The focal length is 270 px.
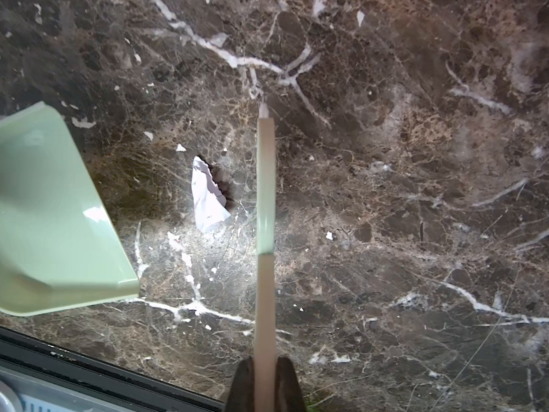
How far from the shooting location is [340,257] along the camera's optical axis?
256 mm

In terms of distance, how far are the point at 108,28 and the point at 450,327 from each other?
0.387 metres

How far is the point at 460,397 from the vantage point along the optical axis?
297mm

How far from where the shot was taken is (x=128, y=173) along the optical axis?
24.1cm

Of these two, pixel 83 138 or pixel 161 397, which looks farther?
pixel 161 397

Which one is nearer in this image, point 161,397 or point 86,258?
point 86,258

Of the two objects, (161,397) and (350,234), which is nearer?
(350,234)

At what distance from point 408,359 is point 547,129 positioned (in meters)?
0.223

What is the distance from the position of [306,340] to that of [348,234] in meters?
0.118

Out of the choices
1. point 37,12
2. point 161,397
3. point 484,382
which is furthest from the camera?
point 161,397

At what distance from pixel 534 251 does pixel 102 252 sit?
365mm

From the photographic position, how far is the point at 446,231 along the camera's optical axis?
246mm

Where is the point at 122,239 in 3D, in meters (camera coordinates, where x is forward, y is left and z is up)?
(0.260, 0.149, -0.031)

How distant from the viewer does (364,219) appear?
0.804 ft

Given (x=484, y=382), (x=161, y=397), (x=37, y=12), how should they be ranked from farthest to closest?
(x=161, y=397)
(x=484, y=382)
(x=37, y=12)

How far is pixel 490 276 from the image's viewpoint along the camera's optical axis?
256 millimetres

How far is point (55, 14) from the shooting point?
208 millimetres

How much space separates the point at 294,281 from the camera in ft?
0.870

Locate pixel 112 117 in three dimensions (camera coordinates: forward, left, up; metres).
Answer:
(0.228, 0.137, 0.069)

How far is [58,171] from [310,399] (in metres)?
0.324

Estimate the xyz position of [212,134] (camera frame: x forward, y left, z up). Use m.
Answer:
(0.229, 0.052, 0.055)

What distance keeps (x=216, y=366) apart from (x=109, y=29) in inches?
12.40

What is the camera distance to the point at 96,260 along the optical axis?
0.216 meters
